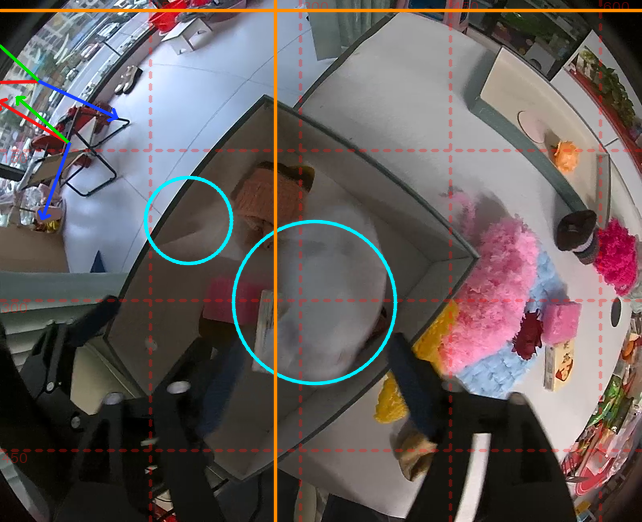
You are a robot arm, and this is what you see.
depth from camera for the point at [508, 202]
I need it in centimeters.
22.2
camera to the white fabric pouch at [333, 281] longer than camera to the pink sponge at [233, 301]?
no
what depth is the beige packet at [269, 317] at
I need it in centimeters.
20.1
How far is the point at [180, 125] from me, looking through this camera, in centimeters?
90.3
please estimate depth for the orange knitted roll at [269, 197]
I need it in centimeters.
20.5
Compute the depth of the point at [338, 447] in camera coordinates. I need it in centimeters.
24.7
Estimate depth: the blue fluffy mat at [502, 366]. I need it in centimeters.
21.7
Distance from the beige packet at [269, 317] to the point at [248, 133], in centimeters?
15.7
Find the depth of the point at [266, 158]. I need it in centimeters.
23.1
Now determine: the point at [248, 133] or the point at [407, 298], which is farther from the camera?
point at [407, 298]
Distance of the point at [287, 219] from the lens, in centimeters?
21.2
